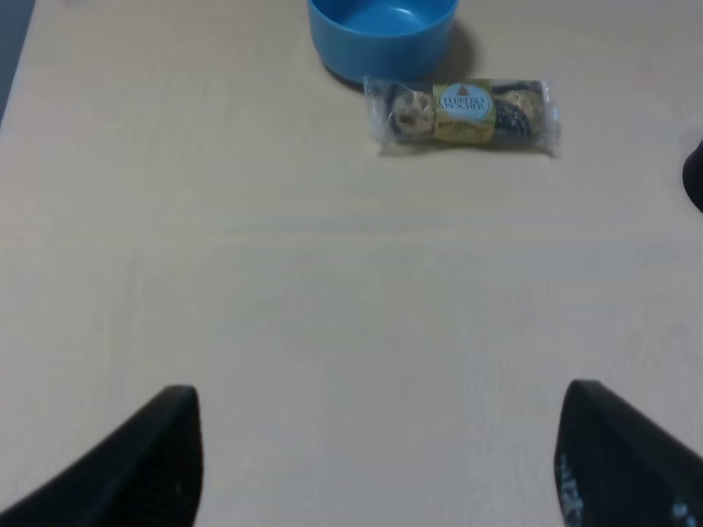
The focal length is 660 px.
Query: Estimate how far from the lens point 436,464 is.
Result: 33.5 centimeters
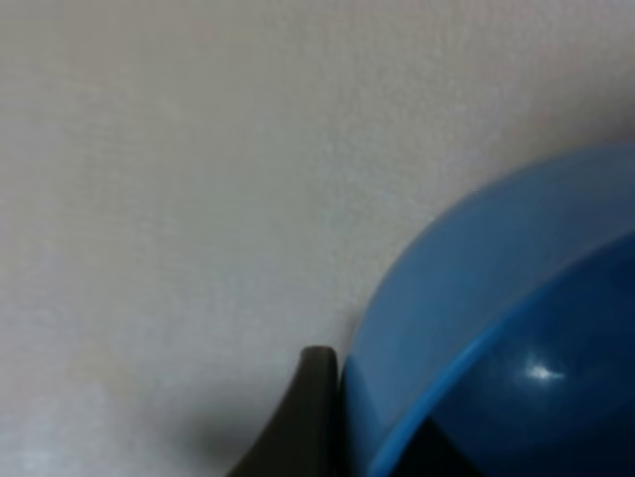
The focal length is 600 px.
Query: Estimate how far from the lens point 308,356 is.
Result: 11.5 centimeters
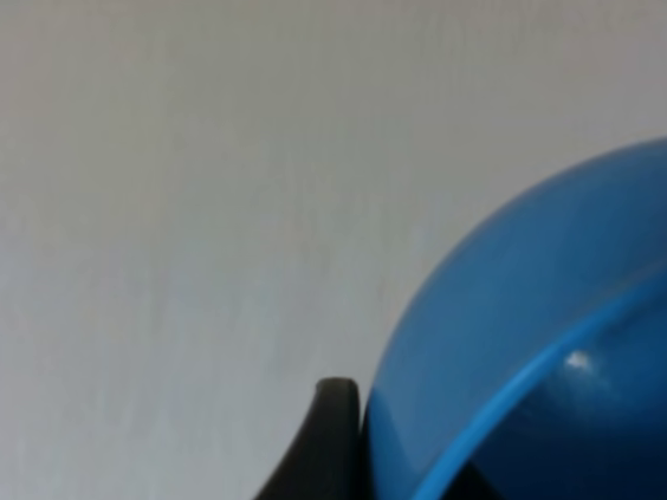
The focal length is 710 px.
Query: Estimate how far from the lens point 303,343 is.
Result: 21.1 centimeters
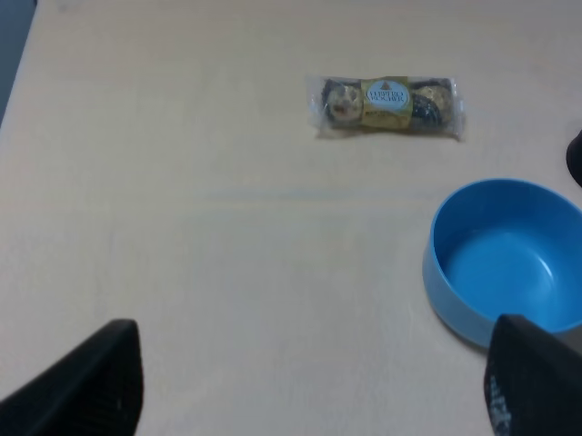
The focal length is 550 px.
Query: Estimate how far from the lens point 55,354 is.
Result: 34.9 centimeters
